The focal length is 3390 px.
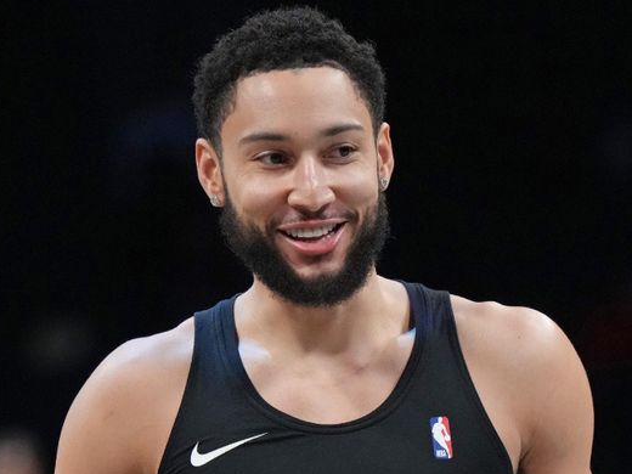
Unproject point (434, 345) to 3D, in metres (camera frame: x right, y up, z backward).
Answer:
(0.21, -0.19, -5.96)

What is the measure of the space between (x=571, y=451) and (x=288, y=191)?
2.33 ft

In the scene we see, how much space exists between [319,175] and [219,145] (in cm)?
36

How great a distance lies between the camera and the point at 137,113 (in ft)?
57.8

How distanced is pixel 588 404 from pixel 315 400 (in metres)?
0.53

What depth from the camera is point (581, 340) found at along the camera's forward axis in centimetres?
1639

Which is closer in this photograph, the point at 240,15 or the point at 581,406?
the point at 581,406

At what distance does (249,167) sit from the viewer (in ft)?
19.2

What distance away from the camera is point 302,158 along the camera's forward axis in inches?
227

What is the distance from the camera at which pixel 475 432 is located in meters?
5.76

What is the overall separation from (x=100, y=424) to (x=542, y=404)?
77 cm

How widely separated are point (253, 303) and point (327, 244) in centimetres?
43

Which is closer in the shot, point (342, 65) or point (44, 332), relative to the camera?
point (342, 65)

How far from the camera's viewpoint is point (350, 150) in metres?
5.84

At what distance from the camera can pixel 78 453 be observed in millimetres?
5831

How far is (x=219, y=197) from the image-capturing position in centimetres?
611

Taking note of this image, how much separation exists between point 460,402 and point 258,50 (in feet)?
2.35

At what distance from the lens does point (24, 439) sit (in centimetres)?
1524

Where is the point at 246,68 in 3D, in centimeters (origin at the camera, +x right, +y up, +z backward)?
(-12, 29, -594)

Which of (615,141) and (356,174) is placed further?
(615,141)

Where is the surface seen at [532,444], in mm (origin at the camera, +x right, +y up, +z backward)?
(378, -361, -5899)
